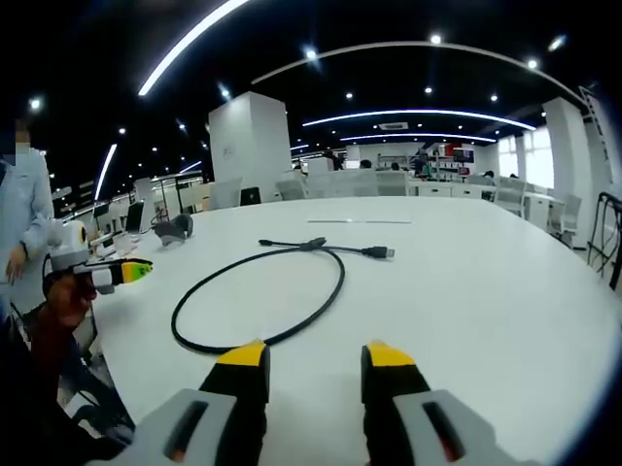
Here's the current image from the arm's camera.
> Taking depth into account, what's the distance between pixel x=373, y=124 and pixel x=296, y=406 (cm)?
650.9
> depth from camera for pixel x=403, y=263
(Unit: cm)
27.6
> Where along the depth axis is pixel x=373, y=124, counting from the camera (cm)?
511.4
> How far is pixel x=352, y=164 from me, looking through this camera (cm)?
573.8
> Does the camera see pixel x=296, y=406 from a shorter distance than pixel x=305, y=295?
yes
> Can you estimate how far pixel x=305, y=295 is from pixel x=352, y=164 (cm)?
617.8
